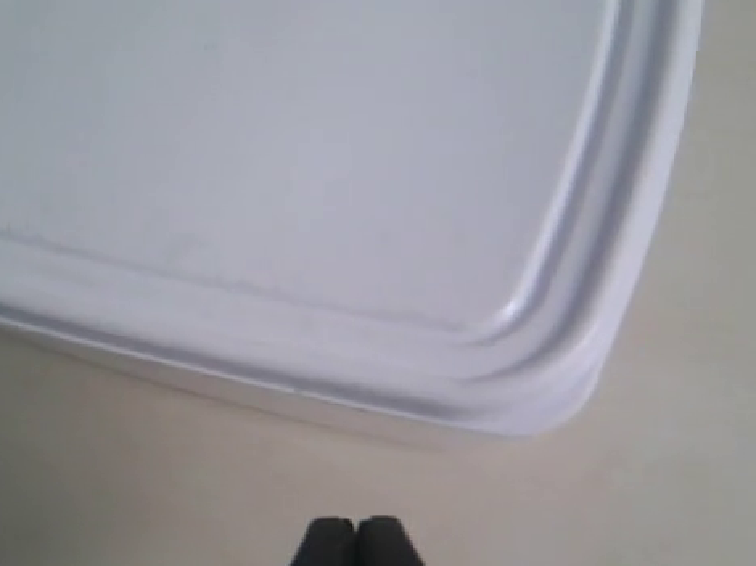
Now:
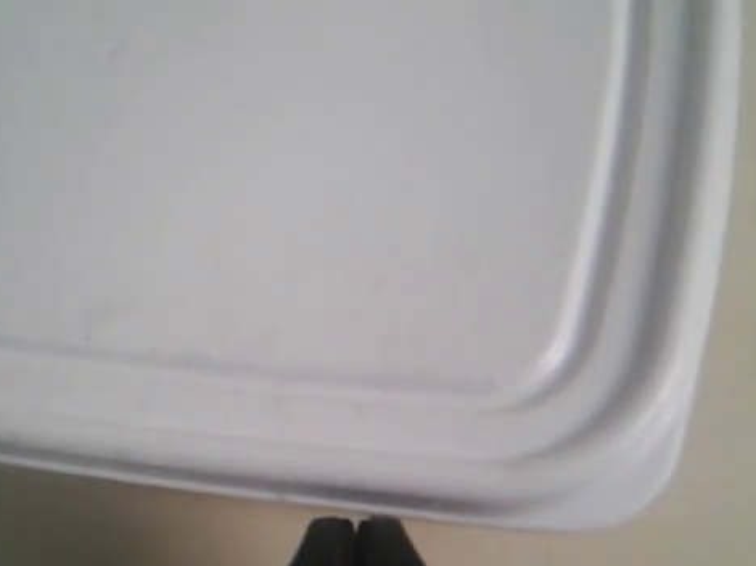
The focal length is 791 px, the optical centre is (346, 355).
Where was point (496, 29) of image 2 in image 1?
out of view
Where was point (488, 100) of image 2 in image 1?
out of view
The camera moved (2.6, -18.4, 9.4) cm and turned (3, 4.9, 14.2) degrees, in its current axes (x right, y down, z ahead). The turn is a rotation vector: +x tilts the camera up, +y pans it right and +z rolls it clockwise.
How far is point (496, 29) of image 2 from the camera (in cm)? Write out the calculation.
In image 1: out of view, so can't triangulate
Estimated depth ≈ 17.8 cm
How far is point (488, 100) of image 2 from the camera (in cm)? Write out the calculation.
In image 1: out of view, so can't triangulate
Estimated depth ≈ 17.2 cm
